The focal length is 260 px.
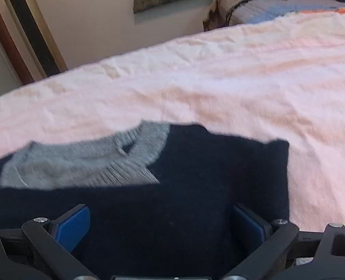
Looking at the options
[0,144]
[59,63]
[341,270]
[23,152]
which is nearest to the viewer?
[341,270]

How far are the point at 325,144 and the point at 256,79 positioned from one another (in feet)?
0.405

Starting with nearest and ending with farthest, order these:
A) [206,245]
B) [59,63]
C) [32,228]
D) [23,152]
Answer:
1. [32,228]
2. [206,245]
3. [23,152]
4. [59,63]

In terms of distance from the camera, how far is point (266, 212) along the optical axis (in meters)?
0.129

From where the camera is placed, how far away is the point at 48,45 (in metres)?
1.018

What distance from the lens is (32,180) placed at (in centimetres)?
23.4

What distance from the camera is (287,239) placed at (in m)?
0.078

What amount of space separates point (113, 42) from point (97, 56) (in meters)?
0.121

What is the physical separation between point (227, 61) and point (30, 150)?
27.9 cm

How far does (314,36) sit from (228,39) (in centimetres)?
14.4

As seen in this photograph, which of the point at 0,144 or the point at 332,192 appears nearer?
the point at 332,192

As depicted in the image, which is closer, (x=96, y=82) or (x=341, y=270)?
(x=341, y=270)

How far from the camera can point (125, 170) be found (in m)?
0.202

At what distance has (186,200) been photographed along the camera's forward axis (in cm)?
16.2

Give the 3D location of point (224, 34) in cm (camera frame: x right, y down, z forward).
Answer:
(9.3, -18.7, 42.2)

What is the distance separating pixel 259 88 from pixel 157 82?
13.4 centimetres

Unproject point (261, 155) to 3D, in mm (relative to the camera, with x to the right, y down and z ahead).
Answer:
(63, 10, 174)

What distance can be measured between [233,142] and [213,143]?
0.62 inches

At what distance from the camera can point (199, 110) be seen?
0.825 feet

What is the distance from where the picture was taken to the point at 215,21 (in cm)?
95.5

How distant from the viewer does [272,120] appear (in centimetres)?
20.6

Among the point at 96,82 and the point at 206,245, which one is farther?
the point at 96,82

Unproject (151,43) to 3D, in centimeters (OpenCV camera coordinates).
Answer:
(-10.1, -48.8, 122.3)
